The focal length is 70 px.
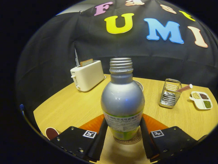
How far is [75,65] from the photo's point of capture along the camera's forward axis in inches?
40.14

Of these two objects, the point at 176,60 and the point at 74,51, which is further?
the point at 74,51

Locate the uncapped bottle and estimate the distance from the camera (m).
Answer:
(123,100), 0.078 m

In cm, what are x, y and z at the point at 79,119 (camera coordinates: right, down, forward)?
(-13.5, 17.3, 26.4)

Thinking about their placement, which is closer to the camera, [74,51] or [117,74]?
[117,74]

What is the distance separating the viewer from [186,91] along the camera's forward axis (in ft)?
0.789

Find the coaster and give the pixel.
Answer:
[134,141]

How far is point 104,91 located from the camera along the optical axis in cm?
9.5

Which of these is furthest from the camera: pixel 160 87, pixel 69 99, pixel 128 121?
pixel 69 99

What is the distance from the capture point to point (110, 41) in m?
0.616

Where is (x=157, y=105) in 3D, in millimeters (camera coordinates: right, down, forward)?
(194, 111, 240)

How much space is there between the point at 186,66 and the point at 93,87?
736 millimetres

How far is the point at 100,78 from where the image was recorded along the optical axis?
550 millimetres

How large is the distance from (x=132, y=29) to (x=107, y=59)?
416 mm

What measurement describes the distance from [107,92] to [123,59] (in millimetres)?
48

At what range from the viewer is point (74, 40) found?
846mm

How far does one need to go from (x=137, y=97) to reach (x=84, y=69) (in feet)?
1.278

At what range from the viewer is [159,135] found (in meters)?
0.048

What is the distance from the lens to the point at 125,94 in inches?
3.12
